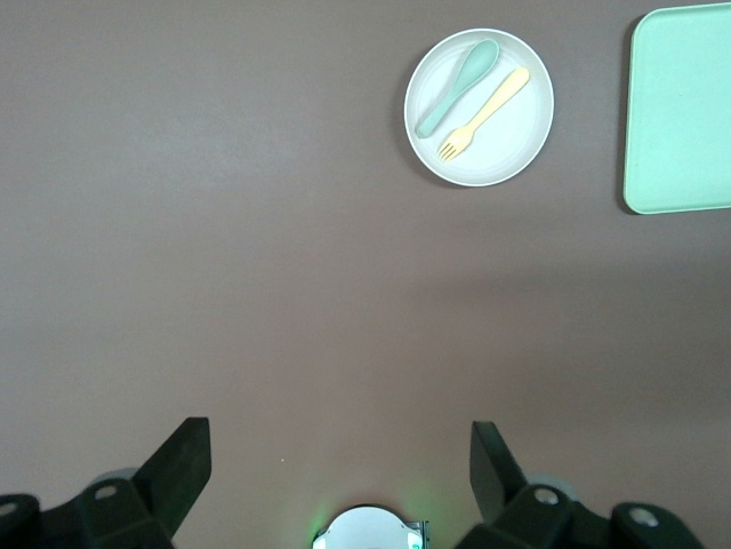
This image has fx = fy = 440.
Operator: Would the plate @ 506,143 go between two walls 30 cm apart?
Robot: Yes
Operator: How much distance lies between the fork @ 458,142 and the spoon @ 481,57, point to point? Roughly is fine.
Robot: 11 cm
